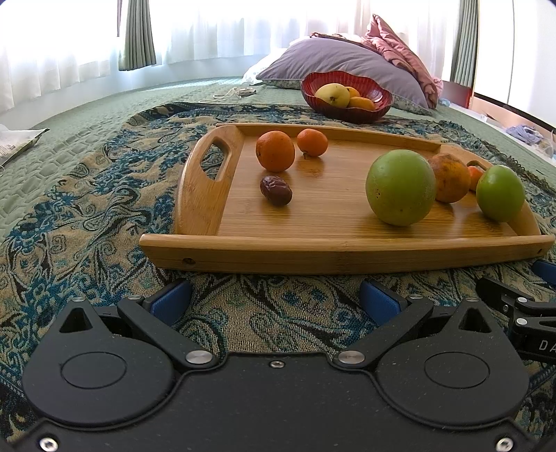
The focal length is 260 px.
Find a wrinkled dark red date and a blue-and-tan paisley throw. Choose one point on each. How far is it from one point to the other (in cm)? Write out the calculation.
Wrinkled dark red date: at (276, 190), depth ≈ 19.8 cm
Blue-and-tan paisley throw: at (87, 208), depth ≈ 21.1 cm
Offset across the image ≈ 19.2 cm
Depth offset = 21.1 - 19.8 = 1.3 cm
Straight-line distance = √(offset across the image² + depth offset²) = √(19.2² + 1.3²) = 19.2 cm
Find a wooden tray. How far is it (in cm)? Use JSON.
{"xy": [312, 259], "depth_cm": 14.5}
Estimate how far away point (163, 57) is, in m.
1.366
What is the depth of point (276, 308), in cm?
13.4
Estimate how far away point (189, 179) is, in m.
0.183
